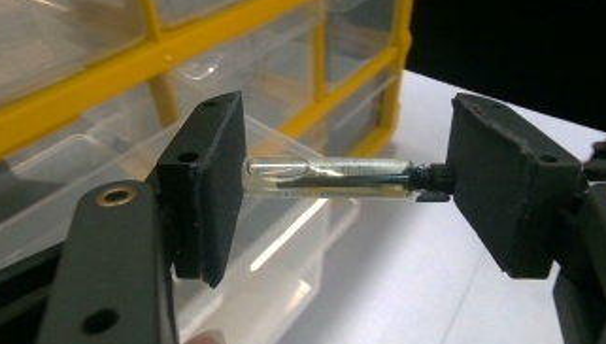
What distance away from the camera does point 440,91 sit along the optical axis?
1.777 feet

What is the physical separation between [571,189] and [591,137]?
478mm

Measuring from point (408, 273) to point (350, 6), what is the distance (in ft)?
0.705

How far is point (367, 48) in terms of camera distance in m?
0.345

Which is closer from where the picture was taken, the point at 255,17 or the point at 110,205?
the point at 110,205

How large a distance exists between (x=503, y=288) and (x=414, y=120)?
0.232m

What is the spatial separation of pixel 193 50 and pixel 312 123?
0.133 metres

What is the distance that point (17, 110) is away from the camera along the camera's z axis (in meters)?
0.144

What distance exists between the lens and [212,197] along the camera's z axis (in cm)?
8.3

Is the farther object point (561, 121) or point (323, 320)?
point (561, 121)

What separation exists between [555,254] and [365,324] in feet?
0.828

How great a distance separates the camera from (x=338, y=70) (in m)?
0.319

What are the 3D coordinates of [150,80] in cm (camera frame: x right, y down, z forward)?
(-7.0, -4.2, 19.1)

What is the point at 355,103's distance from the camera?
35.0 cm

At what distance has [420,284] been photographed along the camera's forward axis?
1.091ft

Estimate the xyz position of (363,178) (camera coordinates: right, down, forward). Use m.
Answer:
(0.014, 0.001, 0.093)

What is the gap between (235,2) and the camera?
209 millimetres

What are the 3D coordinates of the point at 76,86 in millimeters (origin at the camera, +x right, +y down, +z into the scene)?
(-85, -32, 156)

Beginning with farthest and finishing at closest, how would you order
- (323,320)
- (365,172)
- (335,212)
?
(335,212) → (323,320) → (365,172)

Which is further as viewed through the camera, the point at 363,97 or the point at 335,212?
the point at 335,212

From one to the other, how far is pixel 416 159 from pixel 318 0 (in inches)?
9.53

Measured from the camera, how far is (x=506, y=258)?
83mm

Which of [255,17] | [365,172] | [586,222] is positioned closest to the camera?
[586,222]
